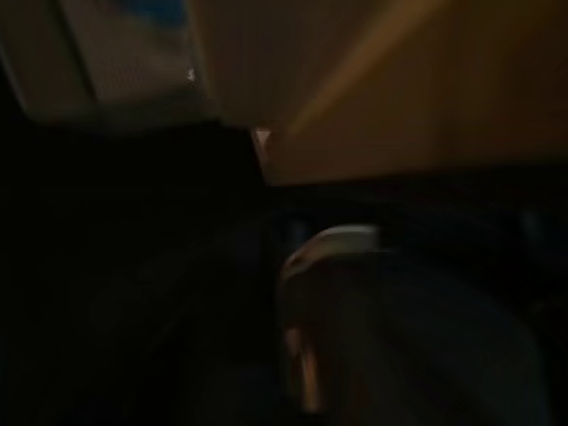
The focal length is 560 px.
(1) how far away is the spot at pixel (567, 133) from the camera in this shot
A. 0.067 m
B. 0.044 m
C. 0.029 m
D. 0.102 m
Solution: D
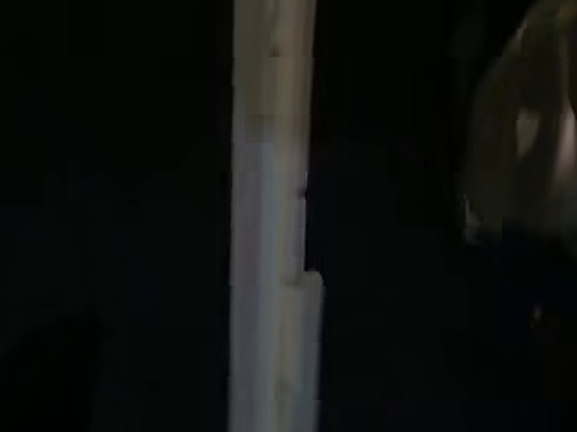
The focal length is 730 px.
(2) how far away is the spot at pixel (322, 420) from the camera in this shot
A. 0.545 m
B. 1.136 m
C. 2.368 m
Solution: A
